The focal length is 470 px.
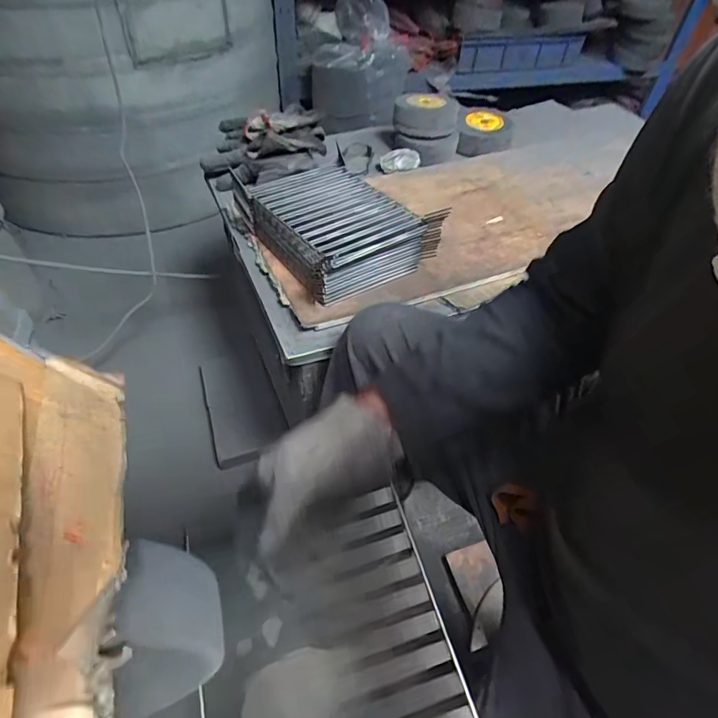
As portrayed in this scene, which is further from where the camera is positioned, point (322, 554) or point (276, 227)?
point (276, 227)

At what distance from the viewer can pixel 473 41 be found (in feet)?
7.351

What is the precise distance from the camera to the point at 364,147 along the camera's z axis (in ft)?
3.435

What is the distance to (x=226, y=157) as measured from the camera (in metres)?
0.926

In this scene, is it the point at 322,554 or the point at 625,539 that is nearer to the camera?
the point at 625,539

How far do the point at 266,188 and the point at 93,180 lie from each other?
3.266ft

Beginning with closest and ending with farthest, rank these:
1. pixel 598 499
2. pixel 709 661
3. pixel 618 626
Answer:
pixel 709 661 < pixel 618 626 < pixel 598 499

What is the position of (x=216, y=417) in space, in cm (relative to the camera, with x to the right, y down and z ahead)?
(-34.9, 14.3, 114.8)

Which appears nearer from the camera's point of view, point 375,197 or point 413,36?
point 375,197

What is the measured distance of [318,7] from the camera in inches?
83.61

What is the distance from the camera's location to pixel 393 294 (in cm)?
72.5

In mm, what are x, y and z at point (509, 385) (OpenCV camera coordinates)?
(131, 23, 407)

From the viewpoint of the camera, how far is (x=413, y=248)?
2.417 ft

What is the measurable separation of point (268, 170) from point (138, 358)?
0.598m

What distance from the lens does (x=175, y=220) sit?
1.608m

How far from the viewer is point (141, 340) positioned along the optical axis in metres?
1.189

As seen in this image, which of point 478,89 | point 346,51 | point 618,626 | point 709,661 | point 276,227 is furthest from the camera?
point 478,89

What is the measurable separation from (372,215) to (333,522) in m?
0.502

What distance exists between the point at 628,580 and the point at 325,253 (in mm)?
519

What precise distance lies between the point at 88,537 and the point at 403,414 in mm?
231

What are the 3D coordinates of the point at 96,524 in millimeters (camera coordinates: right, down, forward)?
(-128, 81, 229)

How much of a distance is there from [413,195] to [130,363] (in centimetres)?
79.5

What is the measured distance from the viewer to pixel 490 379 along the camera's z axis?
40.6 cm
